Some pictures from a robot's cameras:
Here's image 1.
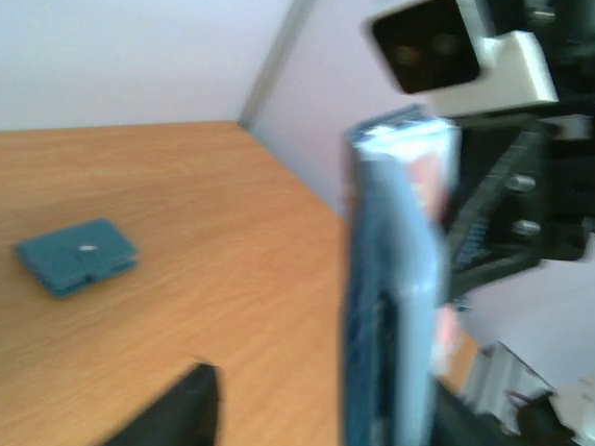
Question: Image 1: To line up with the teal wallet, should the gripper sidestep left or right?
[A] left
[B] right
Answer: A

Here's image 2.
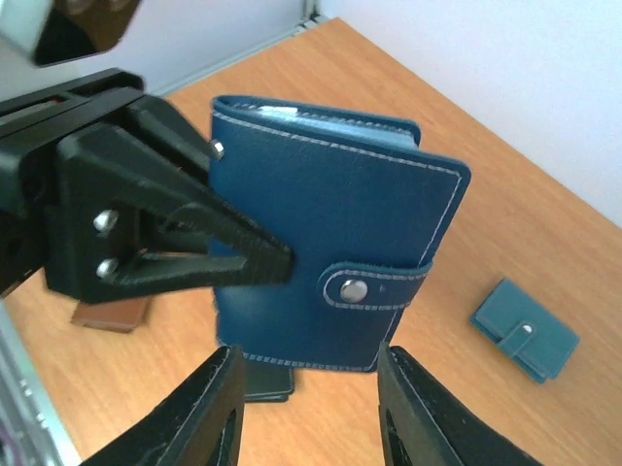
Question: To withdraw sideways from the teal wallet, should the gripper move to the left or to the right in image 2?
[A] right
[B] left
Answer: B

